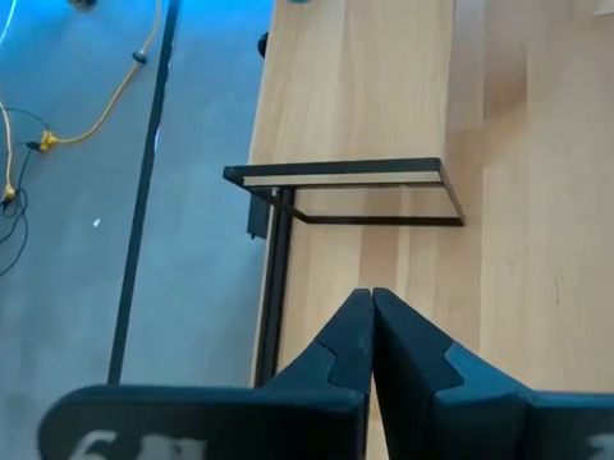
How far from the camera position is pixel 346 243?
52.2 centimetres

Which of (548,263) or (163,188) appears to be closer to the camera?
(548,263)

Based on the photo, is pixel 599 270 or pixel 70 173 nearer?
pixel 599 270

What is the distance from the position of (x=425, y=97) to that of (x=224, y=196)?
4.689 feet

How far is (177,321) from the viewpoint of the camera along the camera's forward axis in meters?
1.68

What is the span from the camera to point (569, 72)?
44.4 centimetres

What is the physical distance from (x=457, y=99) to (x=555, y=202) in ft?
0.56

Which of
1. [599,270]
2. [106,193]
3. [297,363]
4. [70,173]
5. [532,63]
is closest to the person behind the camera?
[297,363]

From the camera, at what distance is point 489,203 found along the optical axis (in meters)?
0.45

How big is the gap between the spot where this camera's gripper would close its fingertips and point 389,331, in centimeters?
2.7

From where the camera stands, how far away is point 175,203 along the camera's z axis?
6.003ft

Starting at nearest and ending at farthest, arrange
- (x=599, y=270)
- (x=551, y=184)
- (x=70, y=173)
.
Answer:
(x=599, y=270) → (x=551, y=184) → (x=70, y=173)

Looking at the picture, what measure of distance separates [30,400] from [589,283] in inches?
91.56

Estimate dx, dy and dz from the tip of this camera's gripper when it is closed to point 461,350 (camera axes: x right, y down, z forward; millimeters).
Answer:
(10, 0, -40)

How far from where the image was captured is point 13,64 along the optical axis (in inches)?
106.55

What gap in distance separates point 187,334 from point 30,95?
1913 millimetres

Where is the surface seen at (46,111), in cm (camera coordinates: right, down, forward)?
(-147.7, -67.3, 243.2)

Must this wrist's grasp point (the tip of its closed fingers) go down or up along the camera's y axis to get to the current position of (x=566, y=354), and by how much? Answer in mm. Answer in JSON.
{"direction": "down", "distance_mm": 103}

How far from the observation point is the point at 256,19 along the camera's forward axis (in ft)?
6.15

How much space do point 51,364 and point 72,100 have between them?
139.9 cm

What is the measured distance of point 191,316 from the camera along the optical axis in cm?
165.8

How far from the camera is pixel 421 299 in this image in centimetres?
46.6

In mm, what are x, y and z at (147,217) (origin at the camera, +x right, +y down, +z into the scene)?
(-707, -53, 1886)

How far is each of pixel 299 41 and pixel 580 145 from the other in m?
0.32

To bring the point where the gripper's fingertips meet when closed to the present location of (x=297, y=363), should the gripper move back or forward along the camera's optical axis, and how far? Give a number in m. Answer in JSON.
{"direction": "back", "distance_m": 0.043}

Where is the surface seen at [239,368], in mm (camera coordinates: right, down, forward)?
(-242, 504, 1509)

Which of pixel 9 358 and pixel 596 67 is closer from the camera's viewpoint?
pixel 596 67
